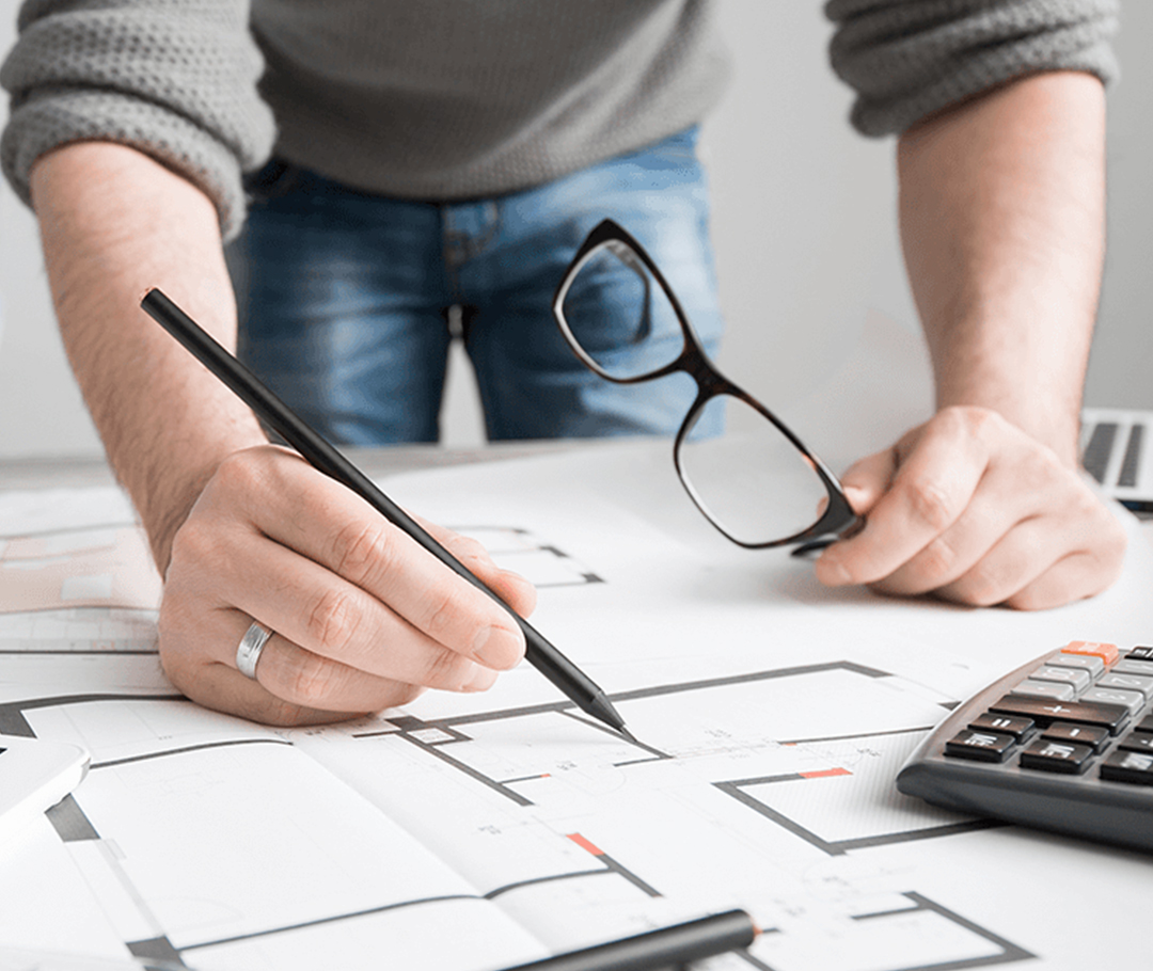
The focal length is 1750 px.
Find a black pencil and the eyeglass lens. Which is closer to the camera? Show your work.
Black pencil: pixel (365, 490), depth ≈ 42.9 cm
Eyeglass lens: pixel (748, 474), depth ≈ 61.0 cm
Comparison: 42.9 < 61.0
Closer: black pencil
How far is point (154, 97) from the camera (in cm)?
56.8
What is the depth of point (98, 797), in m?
0.381
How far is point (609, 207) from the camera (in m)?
0.801
